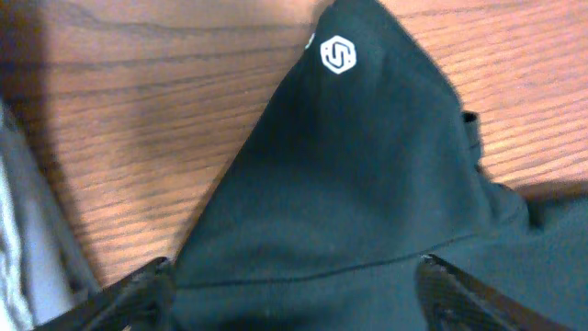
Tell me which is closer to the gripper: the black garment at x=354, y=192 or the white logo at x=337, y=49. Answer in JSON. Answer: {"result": "black garment"}
